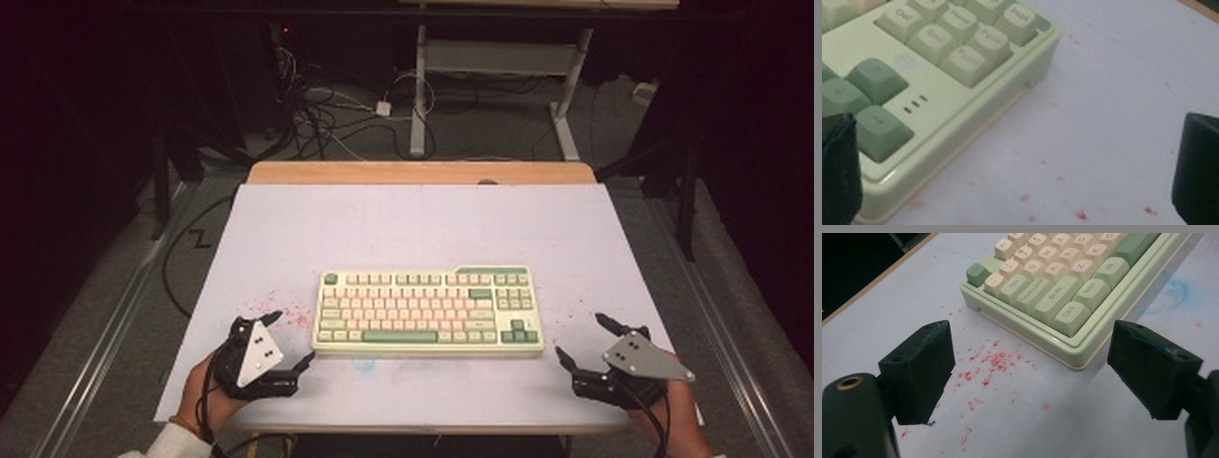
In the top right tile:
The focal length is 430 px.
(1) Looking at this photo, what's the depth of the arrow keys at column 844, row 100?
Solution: Approximately 5.9 inches.
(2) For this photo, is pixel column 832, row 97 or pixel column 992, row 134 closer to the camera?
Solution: Pixel column 832, row 97.
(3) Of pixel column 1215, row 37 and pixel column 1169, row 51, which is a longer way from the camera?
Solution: Pixel column 1215, row 37.
